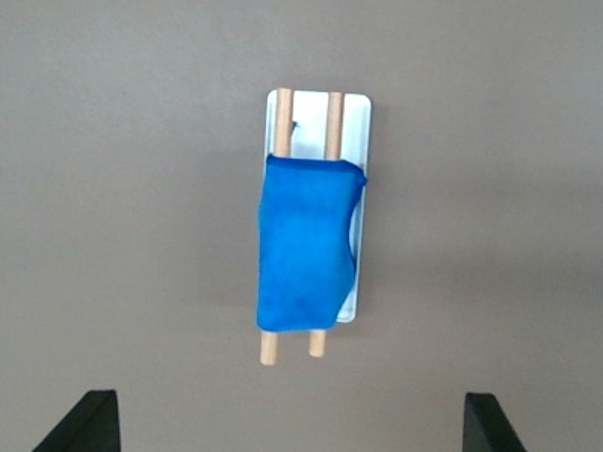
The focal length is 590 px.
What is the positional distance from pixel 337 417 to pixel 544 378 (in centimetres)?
23.1

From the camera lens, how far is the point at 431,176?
23.89 inches

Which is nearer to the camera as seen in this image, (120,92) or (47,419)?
(120,92)

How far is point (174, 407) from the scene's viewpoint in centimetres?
68.2

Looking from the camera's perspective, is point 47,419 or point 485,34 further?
point 47,419

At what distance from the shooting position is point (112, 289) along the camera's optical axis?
2.187ft

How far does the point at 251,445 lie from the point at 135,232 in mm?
276

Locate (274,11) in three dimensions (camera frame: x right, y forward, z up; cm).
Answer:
(-2.8, 59.7, 22.1)

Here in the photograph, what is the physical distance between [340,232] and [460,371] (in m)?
0.237

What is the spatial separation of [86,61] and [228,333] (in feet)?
1.088

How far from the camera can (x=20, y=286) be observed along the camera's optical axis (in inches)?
26.72

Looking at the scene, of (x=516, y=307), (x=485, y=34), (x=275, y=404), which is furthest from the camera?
(x=275, y=404)

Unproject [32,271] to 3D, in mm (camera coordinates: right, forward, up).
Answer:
(-303, 674, -51)

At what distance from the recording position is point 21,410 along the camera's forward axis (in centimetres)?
70.4

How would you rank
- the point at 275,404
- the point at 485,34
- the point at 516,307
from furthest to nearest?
the point at 275,404
the point at 516,307
the point at 485,34

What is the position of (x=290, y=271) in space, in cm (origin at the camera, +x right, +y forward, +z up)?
(-0.9, 50.6, -3.9)

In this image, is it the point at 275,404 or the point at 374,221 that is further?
the point at 275,404

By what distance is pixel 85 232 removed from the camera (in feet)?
2.163

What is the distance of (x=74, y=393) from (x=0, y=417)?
99 mm

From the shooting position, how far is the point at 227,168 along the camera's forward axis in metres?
0.630

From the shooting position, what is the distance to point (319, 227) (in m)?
0.508

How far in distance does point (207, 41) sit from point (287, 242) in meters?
0.250

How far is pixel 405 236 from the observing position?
0.620m
